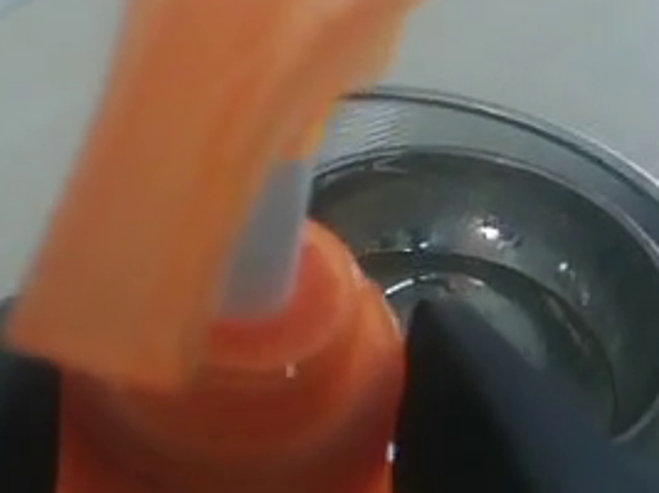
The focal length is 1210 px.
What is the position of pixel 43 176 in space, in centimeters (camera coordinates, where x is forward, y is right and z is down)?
(53.3, -12.7, -3.1)

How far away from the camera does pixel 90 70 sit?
23.34 inches

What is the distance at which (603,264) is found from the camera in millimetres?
410

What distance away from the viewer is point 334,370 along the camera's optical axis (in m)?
0.107

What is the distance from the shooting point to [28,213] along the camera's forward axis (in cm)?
51.6

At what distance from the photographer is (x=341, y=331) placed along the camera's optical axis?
0.112 m

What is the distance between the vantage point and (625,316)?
39.8cm

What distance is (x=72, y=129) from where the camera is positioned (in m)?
0.557

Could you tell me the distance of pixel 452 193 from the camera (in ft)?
1.412

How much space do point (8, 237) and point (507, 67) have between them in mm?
258

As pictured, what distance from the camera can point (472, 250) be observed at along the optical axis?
0.430 metres

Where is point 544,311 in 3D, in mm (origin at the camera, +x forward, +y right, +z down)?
(419, 71, 21)

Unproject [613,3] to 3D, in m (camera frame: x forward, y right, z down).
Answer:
(0.651, 0.151, -0.130)
